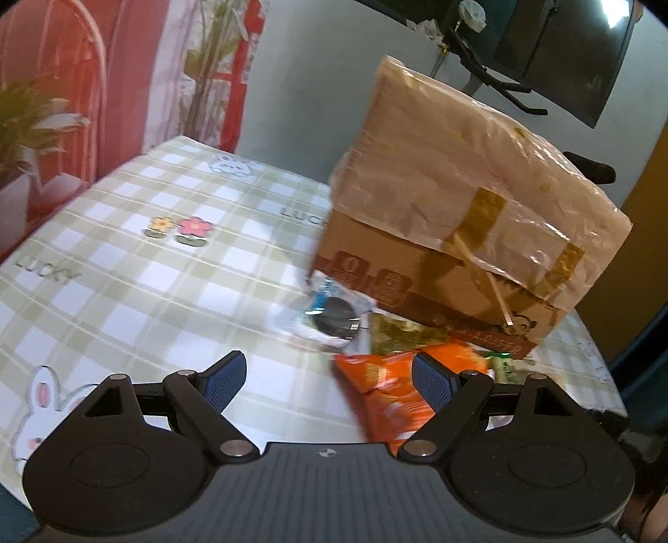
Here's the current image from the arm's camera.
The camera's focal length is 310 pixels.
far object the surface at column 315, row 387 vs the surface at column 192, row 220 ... The surface at column 192, row 220.
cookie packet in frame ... Y.
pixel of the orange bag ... column 388, row 392
